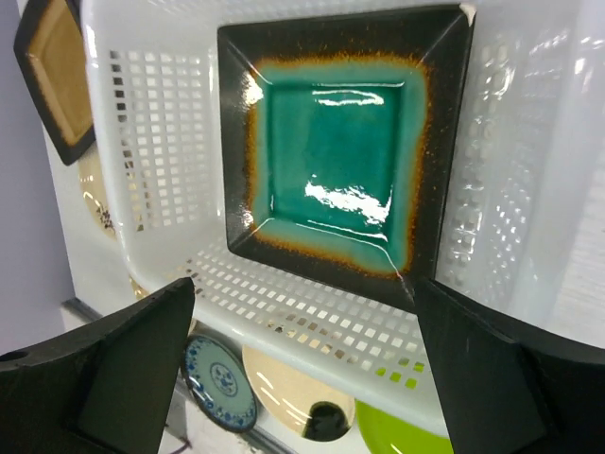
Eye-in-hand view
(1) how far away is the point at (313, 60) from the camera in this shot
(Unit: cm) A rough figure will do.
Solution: ~27 cm
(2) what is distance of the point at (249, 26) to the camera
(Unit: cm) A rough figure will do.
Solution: ~28 cm
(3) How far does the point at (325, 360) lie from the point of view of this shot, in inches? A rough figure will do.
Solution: ~10 in
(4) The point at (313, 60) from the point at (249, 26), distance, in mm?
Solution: ~60 mm
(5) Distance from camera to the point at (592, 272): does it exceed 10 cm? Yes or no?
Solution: yes
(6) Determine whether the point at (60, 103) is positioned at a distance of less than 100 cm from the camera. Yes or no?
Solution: yes
